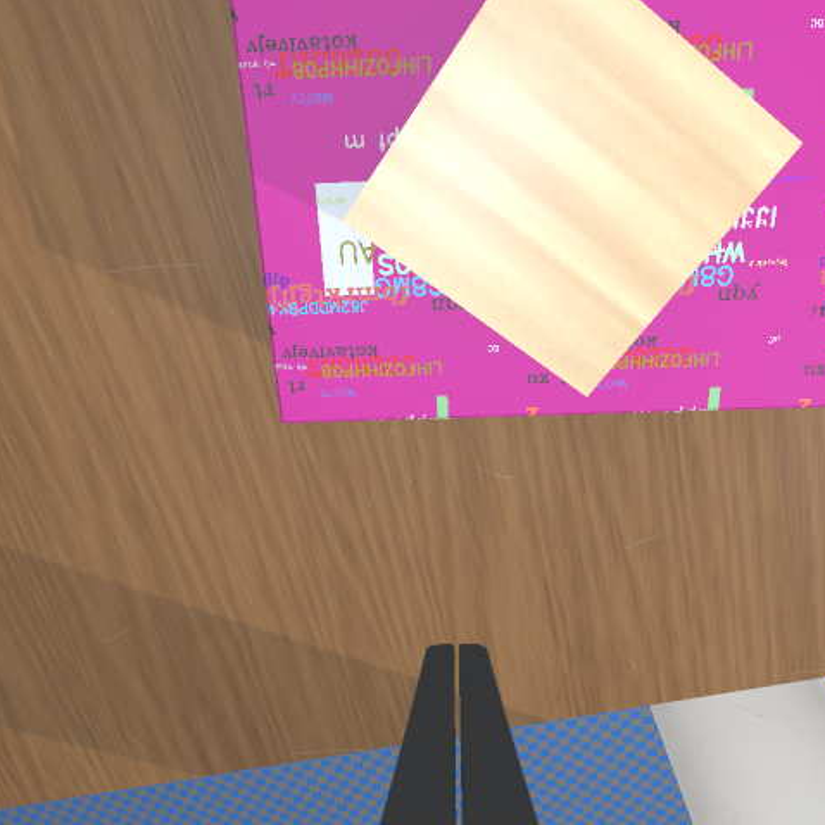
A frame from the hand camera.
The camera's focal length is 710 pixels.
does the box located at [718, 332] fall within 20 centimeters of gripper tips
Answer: yep
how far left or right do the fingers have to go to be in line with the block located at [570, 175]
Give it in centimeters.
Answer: right: 1.6
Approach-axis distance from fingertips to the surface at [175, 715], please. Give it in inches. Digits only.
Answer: 3.9
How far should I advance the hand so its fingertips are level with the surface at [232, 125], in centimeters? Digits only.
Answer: 9.1
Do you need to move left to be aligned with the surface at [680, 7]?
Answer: nope
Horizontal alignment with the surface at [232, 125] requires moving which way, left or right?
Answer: left
